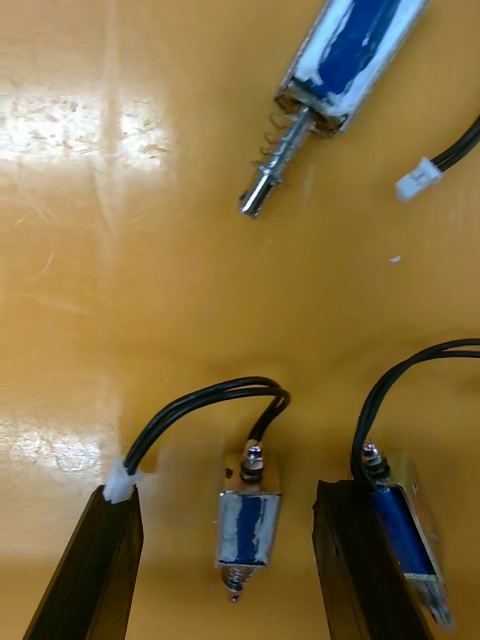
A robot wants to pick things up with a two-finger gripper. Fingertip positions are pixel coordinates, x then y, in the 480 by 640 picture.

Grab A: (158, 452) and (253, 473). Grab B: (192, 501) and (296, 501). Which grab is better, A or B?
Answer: B

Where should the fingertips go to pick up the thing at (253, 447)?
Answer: [[175, 496], [312, 501]]

